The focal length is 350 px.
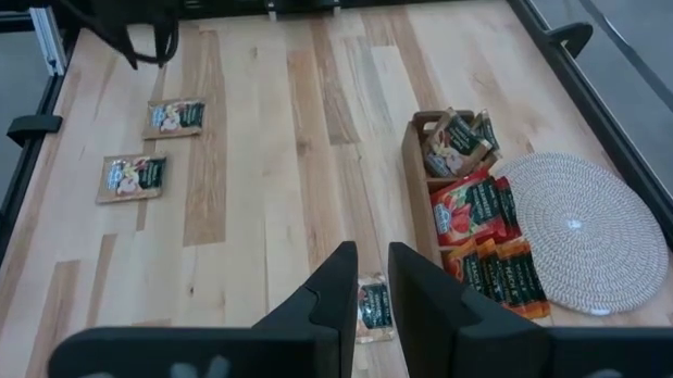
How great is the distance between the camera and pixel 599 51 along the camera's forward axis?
1.996 metres

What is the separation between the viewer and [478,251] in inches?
12.51

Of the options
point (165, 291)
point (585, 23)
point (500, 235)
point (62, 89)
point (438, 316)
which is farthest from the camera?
point (585, 23)

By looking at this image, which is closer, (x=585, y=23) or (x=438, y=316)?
(x=438, y=316)

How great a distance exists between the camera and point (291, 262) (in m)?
0.374

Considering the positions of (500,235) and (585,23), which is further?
(585,23)

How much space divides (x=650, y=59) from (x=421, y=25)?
219.3 centimetres

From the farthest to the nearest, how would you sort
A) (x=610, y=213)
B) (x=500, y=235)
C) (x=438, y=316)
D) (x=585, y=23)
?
(x=585, y=23) → (x=610, y=213) → (x=500, y=235) → (x=438, y=316)

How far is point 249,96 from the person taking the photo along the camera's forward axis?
497mm

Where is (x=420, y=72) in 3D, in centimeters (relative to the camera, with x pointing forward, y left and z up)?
(52.9, -12.5, 17.4)

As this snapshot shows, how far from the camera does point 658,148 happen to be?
5.411ft

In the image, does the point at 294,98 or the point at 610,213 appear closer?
the point at 610,213

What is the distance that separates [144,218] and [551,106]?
55.1cm

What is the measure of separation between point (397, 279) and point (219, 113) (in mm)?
442

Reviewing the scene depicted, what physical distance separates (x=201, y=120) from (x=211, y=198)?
0.124m

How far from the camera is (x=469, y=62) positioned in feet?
1.779

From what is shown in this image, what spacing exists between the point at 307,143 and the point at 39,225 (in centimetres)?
31.3

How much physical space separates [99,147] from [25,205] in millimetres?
101

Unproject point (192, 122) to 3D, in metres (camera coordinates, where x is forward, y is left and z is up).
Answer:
(0.465, 0.188, 0.088)

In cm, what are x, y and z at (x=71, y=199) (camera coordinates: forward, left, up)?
(40.6, 30.6, -1.2)

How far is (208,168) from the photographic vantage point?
1.419ft

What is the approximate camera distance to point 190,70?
52.1 centimetres

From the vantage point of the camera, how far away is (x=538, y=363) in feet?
0.124
